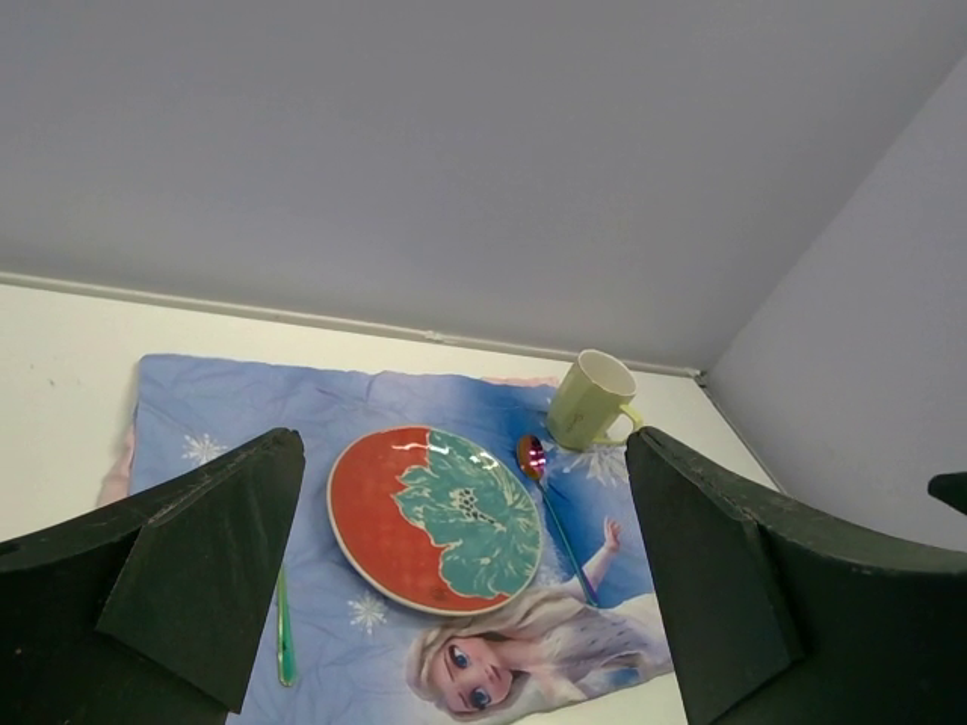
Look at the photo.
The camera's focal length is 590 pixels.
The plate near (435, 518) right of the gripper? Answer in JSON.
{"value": false}
